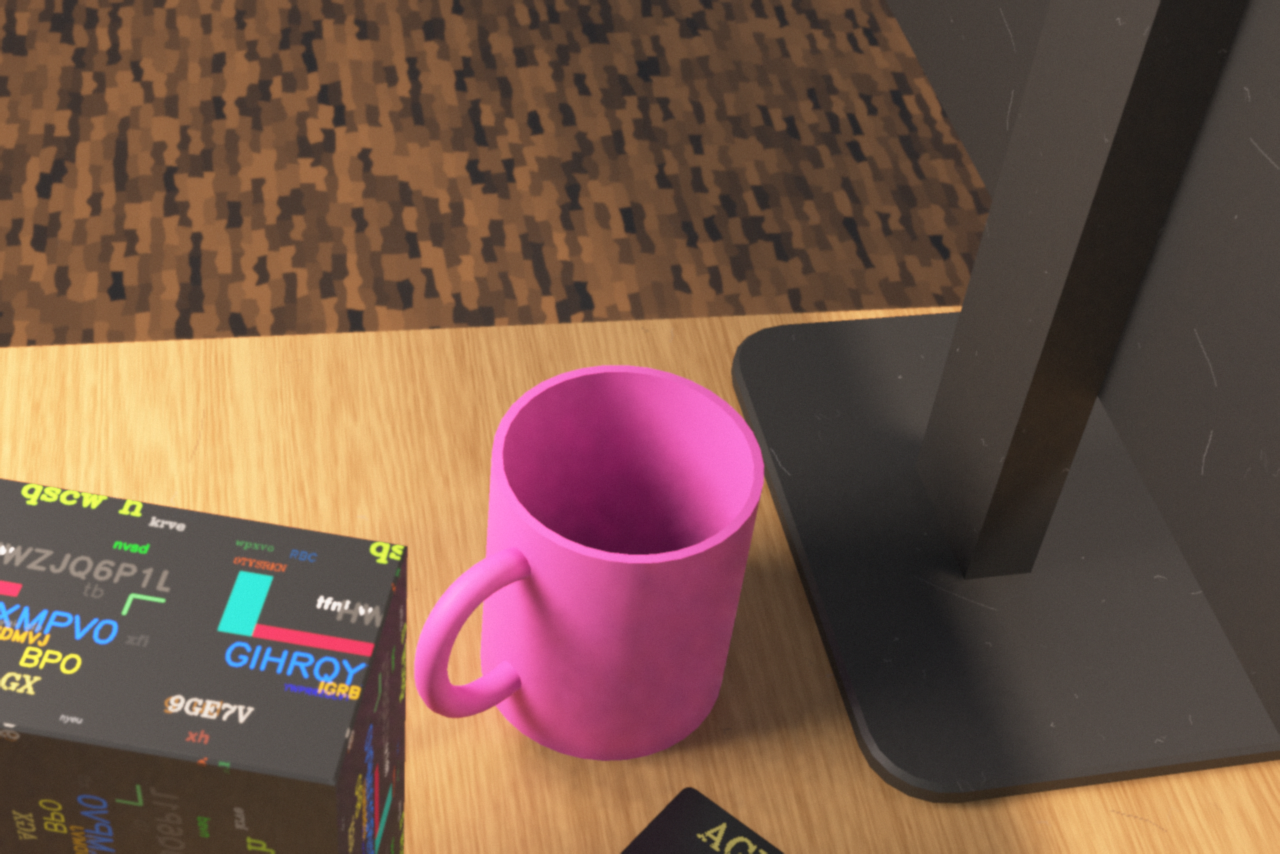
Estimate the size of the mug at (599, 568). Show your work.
Real span ≈ 12.5 cm
Opposite edges: (544, 745), (661, 371)
Apparent span = √((661 − 544)² + (745 − 371)²) = 392 px
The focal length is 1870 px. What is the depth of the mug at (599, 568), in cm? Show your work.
Depth = focal length × real span / apparent span = 1870 × 12.5 / 392 = 59.6 cm
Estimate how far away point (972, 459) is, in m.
0.636
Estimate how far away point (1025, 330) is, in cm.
58.6
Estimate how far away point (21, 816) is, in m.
0.404
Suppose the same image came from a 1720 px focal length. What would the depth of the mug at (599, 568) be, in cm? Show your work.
Depth = focal length × real span / apparent span = 1720 × 12.5 / 392 = 54.8 cm
